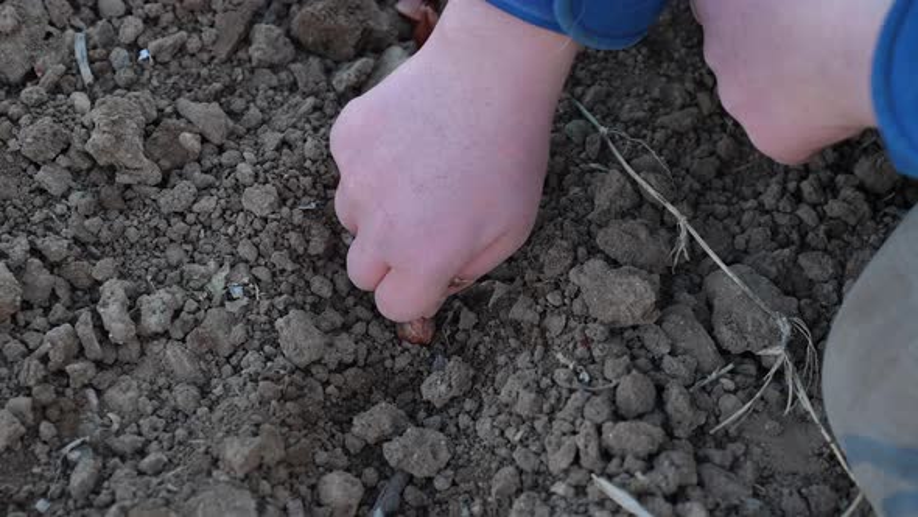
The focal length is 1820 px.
Guess how far the stone in soil @ (746, 312) is from the lens. (in inches) Answer in a sentence. -> Its depth is about 32.6 inches.
What is the distance between the stone in soil @ (746, 312) and the small stick @ (780, 320), measured point to point? (in inches) Answer in a sentence. -> They're about 0.6 inches apart.
Could you work out the distance between pixel (204, 310) and pixel (915, 142)? (in inches) Tell me briefly. -> Just about 12.8 inches.
Give me the range from the camera to the small stick @ (780, 320). (in inches) Tell me briefly. -> 32.5 inches.
Estimate the camera's range to pixel (467, 156). (in inches) Answer in a sentence. -> The depth is 32.7 inches.
From where this photo was taken, how far away is pixel (756, 81)? (in inches) Tell me briefly. -> Maybe 31.7 inches.
Could you tell me how far apart pixel (756, 81) and pixel (467, 156) really are? (in inches) Tell me briefly. -> About 5.3 inches apart.
So how far away from us is pixel (204, 310) in this picture? (in inches) Tell me briefly. -> Close to 33.0 inches.
